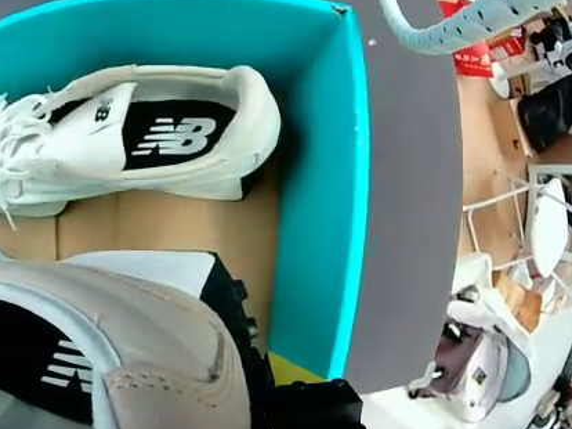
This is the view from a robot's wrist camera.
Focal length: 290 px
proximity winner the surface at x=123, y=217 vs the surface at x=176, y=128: The surface at x=176, y=128
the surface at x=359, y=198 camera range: 0.13m
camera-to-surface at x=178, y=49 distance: 0.17m
